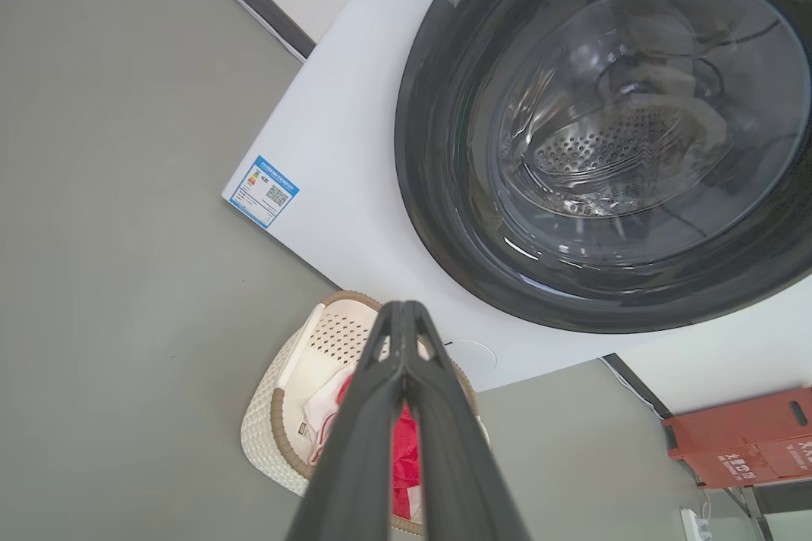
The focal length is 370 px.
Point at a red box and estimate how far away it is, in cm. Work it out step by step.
Location: (759, 439)
Edge pixels: (747, 399), (766, 483)
Size in pixels = √((766 − 747)² + (483 − 399)²) = 86 px
Actual size ≈ 28.2 cm
Distance = focal length × actual size ÷ size in pixels = 370 × 28.2 ÷ 86 = 121.3 cm
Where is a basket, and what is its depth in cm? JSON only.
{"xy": [266, 443], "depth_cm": 38.1}
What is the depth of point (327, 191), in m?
0.516
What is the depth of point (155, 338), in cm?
45.1
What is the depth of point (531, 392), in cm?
93.8
